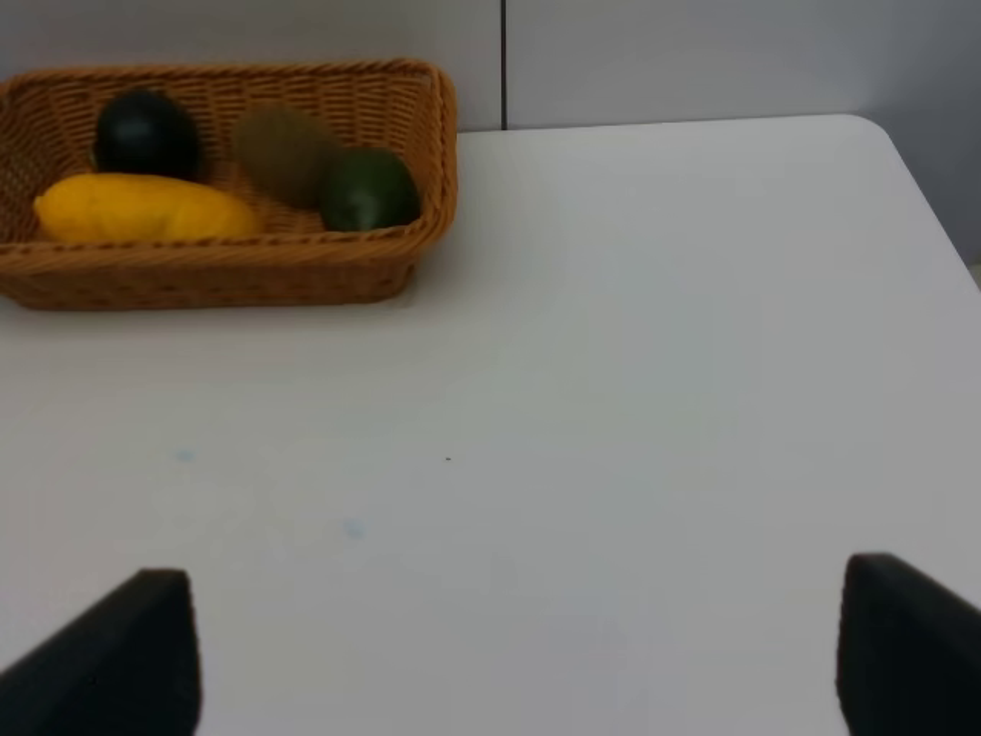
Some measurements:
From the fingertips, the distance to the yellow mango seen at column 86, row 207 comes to four hundred forty-two millimetres.
